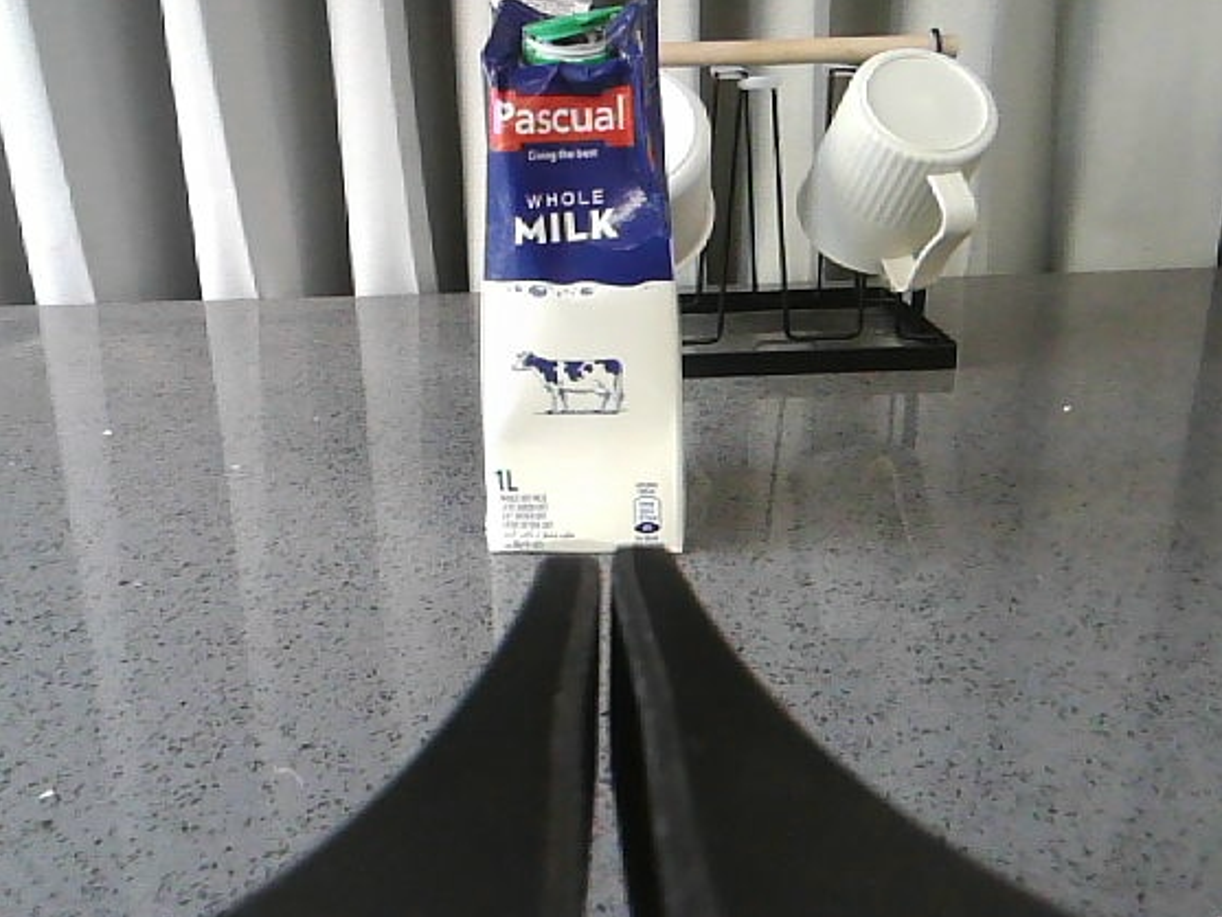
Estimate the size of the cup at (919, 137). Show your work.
Real size: about 12.0 cm
Edge pixels: (856, 271), (956, 61)
Apparent size = sqrt((956 - 856)^2 + (271 - 61)^2) = 233 px
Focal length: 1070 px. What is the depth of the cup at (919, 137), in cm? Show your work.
Depth = focal length * real size / apparent size = 1070 * 12.0 / 233 = 55.1 cm
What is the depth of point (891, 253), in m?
0.579
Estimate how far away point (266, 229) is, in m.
0.760
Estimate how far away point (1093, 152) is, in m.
0.795
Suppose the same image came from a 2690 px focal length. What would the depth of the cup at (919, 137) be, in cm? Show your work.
Depth = focal length * real size / apparent size = 2690 * 12.0 / 233 = 138.5 cm
